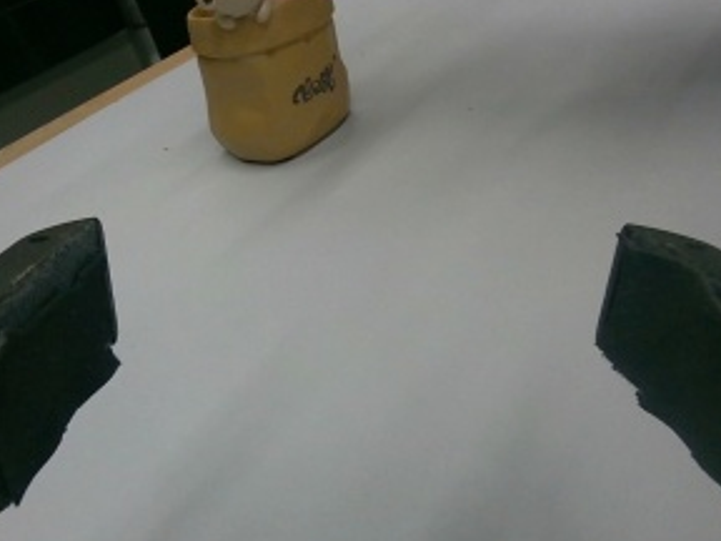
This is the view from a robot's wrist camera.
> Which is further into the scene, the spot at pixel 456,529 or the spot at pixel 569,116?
spot at pixel 569,116
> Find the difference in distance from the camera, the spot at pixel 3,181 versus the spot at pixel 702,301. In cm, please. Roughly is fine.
28
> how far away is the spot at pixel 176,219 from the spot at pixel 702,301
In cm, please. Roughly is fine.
25
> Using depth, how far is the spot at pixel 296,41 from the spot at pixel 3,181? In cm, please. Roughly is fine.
24
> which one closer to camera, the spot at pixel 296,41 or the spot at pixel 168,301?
spot at pixel 168,301
